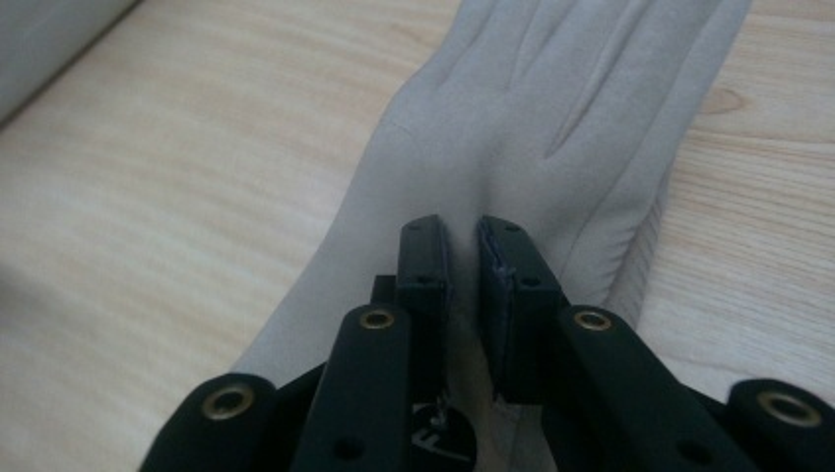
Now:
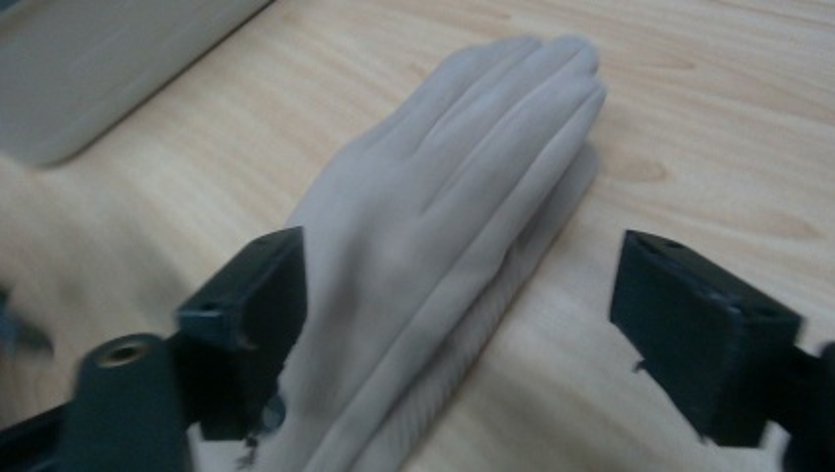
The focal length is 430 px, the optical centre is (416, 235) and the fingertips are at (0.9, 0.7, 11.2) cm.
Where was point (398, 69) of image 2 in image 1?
[378, 32]
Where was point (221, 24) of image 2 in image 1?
[107, 5]
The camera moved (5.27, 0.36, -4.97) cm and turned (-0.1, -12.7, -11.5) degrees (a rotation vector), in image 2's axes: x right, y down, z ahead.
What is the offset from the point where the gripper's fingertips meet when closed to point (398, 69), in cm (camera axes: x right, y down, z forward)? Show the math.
Same point in image 1: (378, 32)
Lens distortion: small
With the camera's turn undone = (378, 32) rotated by (0.1, 12.7, 11.5) degrees = (515, 34)
Shift in x = 515 - 398 = 117 px
Pixels from centre = 515 - 416 = 99 px
Depth = (focal length * move right - pixels from centre * move ahead) / shift = (430 * 5.27 - 99 * (-4.97)) / 117 = (2266.1 - (-492.03)) / 117 = 2758.13 / 117 = 23.6 cm
Right of the camera = (x - centre x) * depth / focal length = (398 - 416) * 23.6 / 430 = -1.0 cm
Down from the camera = (y - centre y) * depth / focal length = (69 - 235) * 23.6 / 430 = -9.1 cm
From the fingertips = (right, down, depth) - fingertips = (-1.0, -9.1, 23.6) - (0.9, 0.7, 11.2) = (-1.9, -9.8, 12.4) cm
If I closed now, would that point be between the fingertips? no
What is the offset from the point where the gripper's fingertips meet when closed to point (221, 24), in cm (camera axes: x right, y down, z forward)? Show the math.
Same point in image 1: (107, 5)
Lens distortion: small
With the camera's turn undone = (107, 5) rotated by (0.1, 12.7, 11.5) degrees = (277, -13)
Shift in x = 277 - 221 = 56 px
Pixels from centre = 277 - 416 = -139 px
Depth = (focal length * move right - pixels from centre * move ahead) / shift = (430 * 5.27 - (-139) * (-4.97)) / 56 = (2266.1 - 690.83) / 56 = 1575.27 / 56 = 28.1 cm
Right of the camera: about -12.9 cm
Down from the camera: about -14.0 cm
From the fingertips = (right, down, depth) - fingertips = (-12.9, -14.0, 28.1) - (0.9, 0.7, 11.2) = (-13.8, -14.7, 16.9) cm
If I closed now, would that point be between the fingertips? no
